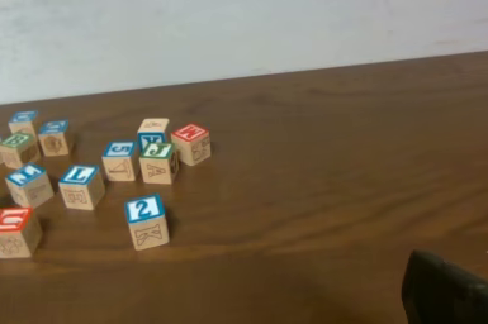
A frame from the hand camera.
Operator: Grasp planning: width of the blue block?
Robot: 30mm.
